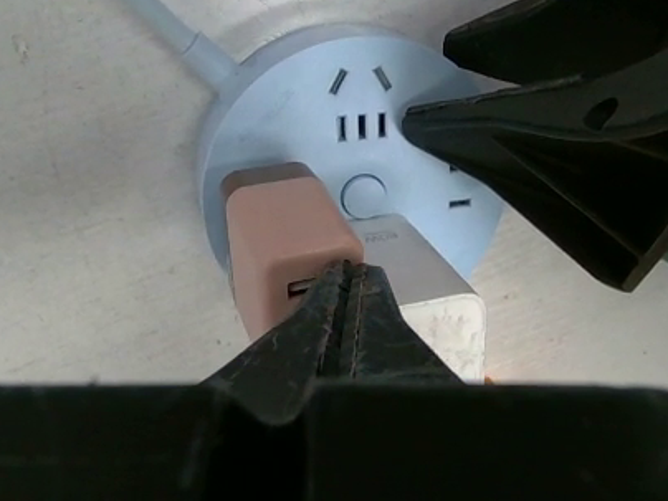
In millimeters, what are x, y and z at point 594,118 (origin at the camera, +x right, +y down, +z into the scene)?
(54, -27, 129)

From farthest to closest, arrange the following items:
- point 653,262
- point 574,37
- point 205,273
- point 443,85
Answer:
1. point 205,273
2. point 443,85
3. point 574,37
4. point 653,262

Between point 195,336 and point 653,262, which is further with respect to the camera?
point 195,336

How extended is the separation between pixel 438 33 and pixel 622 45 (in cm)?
6.9

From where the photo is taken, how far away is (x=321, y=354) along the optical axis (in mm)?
93

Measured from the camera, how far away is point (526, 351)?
0.937 feet

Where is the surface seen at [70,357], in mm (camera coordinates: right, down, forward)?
(-93, 38, 239)

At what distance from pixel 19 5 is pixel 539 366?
0.244 m

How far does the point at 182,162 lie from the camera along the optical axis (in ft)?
0.715

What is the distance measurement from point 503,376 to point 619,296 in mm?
63

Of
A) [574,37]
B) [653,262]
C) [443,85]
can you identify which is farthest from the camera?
[443,85]

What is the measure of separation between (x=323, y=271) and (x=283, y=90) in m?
0.072

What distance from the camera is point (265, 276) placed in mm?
147

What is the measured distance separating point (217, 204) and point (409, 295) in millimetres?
68

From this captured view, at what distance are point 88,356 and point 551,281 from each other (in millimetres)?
184

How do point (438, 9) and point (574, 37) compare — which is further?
point (438, 9)

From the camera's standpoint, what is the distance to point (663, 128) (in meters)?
0.109

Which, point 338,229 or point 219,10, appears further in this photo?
point 219,10

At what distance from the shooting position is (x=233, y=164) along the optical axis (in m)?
0.193

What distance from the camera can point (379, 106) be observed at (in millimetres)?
194

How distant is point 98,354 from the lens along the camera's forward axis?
0.241 meters

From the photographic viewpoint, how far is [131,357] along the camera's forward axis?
24.4 cm

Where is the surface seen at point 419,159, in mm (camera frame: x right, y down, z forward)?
(27, -29, 205)
